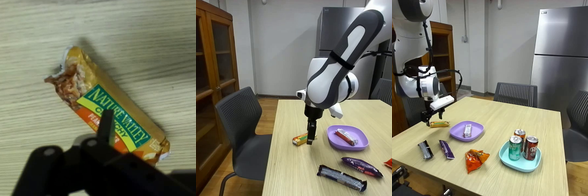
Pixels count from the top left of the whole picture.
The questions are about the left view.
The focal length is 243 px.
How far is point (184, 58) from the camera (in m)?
0.207
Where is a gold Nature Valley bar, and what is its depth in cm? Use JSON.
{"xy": [127, 119], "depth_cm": 21.6}
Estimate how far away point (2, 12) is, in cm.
20.1
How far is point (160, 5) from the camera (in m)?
0.190
